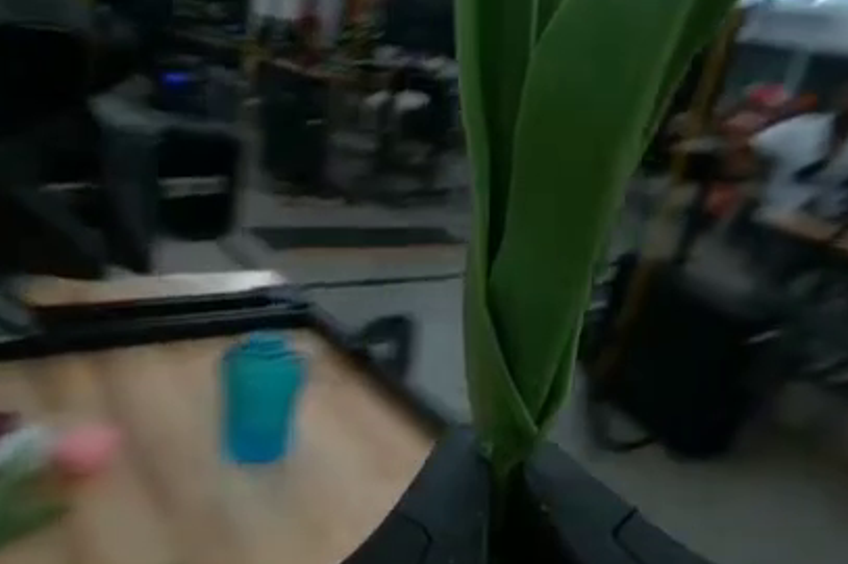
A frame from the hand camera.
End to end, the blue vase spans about 10.4 cm.
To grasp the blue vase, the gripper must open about 5.4 cm.
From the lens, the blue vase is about 52.4 cm away.
